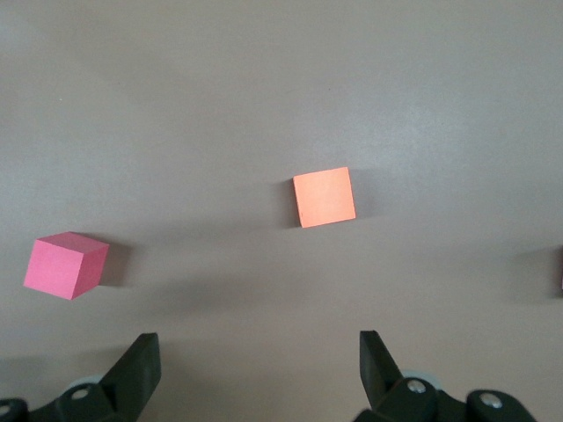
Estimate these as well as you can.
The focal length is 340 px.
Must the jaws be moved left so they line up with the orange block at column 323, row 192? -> no
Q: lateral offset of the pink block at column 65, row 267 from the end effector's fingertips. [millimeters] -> Around 242 mm to the left.
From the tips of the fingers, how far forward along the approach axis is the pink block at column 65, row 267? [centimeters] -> 23.1 cm from the fingertips.
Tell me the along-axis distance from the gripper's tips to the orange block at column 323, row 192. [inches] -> About 8.9 in along the axis.
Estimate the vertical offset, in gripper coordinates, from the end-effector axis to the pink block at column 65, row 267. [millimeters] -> It's 32 mm down.
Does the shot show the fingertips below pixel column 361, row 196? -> Yes.
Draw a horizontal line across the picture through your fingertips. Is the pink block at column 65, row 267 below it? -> No.
